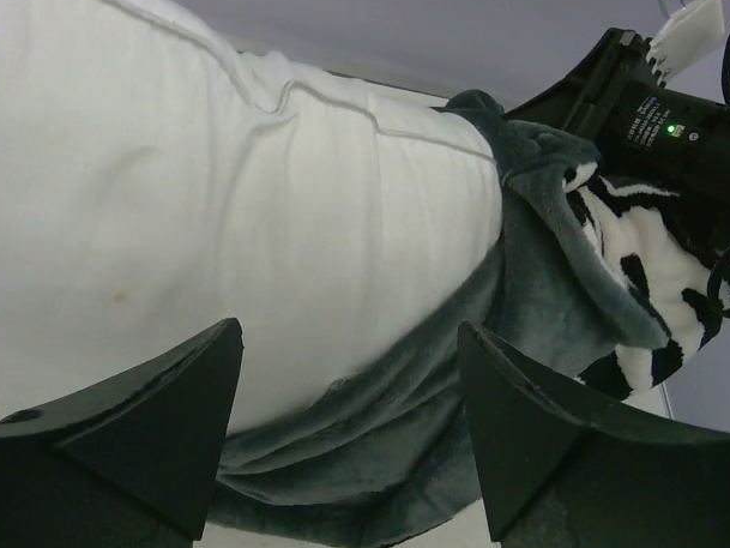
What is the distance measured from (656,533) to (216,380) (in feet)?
0.330

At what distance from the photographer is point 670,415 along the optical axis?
68.8cm

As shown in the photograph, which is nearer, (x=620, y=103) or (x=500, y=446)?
(x=500, y=446)

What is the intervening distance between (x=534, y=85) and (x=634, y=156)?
440mm

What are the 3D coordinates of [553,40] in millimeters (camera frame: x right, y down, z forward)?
(242, -300, 598)

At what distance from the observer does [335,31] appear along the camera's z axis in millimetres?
543

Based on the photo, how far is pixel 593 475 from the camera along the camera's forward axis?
60 millimetres

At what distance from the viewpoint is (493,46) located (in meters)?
0.597

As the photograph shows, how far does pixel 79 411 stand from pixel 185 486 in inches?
1.45

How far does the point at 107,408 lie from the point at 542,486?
7.5 centimetres

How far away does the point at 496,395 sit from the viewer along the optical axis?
10.6 cm

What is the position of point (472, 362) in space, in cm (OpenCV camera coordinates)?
(3.0, 2.4, 13.1)

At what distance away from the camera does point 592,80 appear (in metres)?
0.301

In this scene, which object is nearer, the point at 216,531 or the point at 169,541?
the point at 169,541

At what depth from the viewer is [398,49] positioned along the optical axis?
1.911ft

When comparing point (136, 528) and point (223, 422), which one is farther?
point (223, 422)

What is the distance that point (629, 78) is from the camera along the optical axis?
0.983ft

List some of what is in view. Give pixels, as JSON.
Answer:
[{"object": "white pillow", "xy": [203, 185]}]
